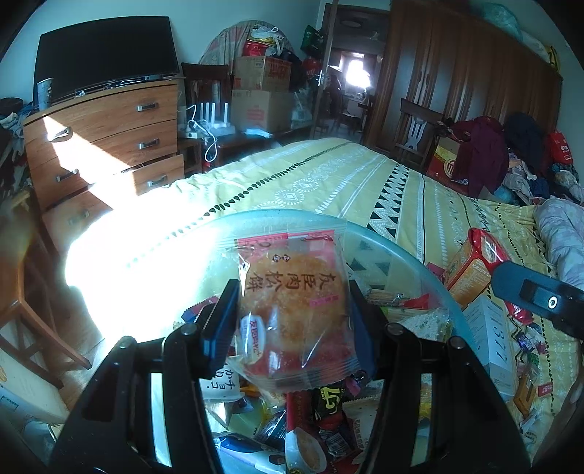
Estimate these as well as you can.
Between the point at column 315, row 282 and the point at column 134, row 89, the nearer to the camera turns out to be the point at column 315, row 282.
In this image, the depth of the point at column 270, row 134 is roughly 1461 mm.
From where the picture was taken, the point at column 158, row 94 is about 748 mm away.
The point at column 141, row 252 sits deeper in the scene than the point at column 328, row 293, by 235 mm.
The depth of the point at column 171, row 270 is 318 mm.
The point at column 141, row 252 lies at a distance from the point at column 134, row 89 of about 809 mm.
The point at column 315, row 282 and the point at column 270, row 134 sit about 1539 mm from each other.
